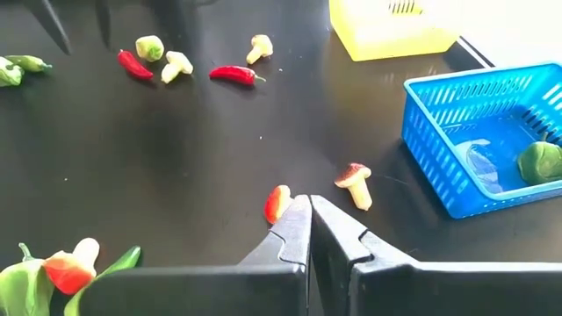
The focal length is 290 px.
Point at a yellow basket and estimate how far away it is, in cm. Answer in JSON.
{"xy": [387, 29], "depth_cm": 30.5}
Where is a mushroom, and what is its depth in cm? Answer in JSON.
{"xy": [349, 181], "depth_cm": 22.1}
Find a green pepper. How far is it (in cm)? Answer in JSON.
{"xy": [26, 285], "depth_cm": 16.3}
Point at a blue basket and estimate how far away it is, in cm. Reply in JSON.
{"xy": [479, 112], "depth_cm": 27.1}
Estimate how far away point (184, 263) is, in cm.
19.7
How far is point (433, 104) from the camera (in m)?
0.251
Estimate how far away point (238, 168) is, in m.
0.245
